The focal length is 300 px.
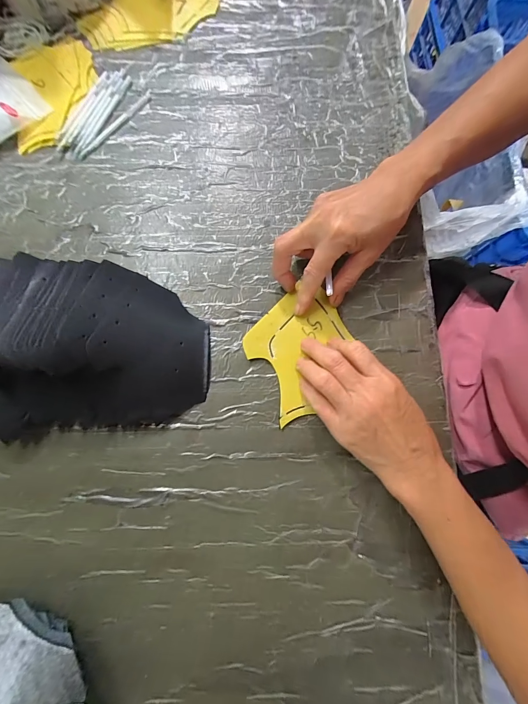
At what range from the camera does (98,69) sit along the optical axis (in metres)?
0.357

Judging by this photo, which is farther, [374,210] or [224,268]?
[224,268]

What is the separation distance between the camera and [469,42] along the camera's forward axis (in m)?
0.619

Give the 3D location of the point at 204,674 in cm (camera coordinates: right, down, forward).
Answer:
(-4.9, 26.6, 24.7)

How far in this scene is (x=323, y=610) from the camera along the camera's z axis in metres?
0.257

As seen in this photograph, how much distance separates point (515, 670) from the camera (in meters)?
0.201

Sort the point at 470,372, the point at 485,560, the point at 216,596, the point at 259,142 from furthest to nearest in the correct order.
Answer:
the point at 259,142 → the point at 470,372 → the point at 216,596 → the point at 485,560

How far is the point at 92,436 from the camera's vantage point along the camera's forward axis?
0.931 ft

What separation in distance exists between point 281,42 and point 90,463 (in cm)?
52.4

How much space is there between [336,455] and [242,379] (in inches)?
4.47

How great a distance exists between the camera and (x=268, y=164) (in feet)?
1.122

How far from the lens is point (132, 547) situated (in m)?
0.266

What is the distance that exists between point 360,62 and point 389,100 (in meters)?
0.064

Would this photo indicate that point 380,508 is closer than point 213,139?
Yes

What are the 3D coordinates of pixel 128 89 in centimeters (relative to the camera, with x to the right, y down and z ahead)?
(-16.0, -31.0, 35.5)

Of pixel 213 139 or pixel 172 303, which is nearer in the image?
pixel 172 303

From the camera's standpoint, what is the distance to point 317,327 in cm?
30.3

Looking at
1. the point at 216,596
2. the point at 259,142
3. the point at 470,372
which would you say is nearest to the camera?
the point at 216,596

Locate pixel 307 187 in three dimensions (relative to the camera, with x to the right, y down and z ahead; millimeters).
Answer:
(48, -184, 335)

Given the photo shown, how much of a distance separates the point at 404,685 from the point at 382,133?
21.07 inches

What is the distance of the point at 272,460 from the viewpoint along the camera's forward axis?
0.281 metres

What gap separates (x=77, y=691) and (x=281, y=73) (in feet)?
2.020

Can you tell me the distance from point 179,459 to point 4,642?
16.8cm
